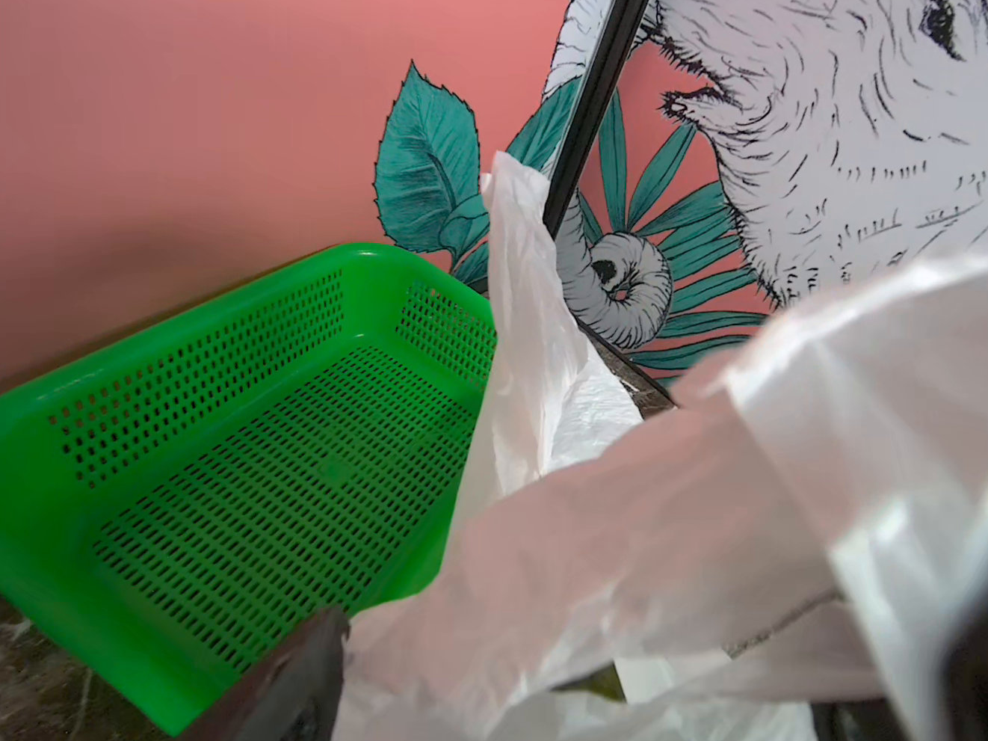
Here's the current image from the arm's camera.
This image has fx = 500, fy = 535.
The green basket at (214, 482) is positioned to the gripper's left.
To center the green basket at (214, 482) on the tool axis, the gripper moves 0.28 metres left and 0.18 metres down.
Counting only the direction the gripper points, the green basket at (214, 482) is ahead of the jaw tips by 0.25 metres.
